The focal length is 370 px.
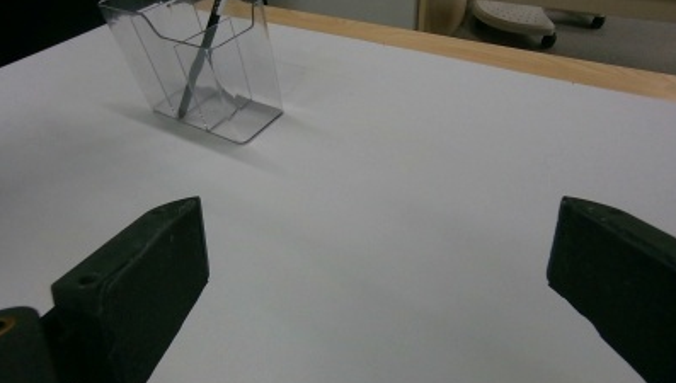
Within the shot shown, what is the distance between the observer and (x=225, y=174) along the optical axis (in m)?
0.290

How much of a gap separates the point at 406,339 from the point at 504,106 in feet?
0.766

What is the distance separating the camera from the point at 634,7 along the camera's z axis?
1085 mm

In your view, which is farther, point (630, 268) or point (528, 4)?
point (528, 4)

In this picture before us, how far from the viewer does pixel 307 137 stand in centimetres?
31.6

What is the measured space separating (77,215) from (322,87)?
235 millimetres

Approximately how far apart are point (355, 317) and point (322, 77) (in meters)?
0.263

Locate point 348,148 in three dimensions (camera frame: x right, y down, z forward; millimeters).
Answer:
(8, -35, 301)

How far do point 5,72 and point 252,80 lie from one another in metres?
0.370

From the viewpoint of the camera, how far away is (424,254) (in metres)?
0.225

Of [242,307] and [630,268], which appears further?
[242,307]

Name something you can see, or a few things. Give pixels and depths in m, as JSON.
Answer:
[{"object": "holder", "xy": [240, 77], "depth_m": 0.282}]

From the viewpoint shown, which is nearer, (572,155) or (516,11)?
(572,155)

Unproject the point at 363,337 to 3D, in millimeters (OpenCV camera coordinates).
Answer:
(13, 76, 192)

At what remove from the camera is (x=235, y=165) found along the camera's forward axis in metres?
0.297

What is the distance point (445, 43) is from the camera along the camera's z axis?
1.521ft

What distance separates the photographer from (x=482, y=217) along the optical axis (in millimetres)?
242

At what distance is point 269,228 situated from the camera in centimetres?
24.8
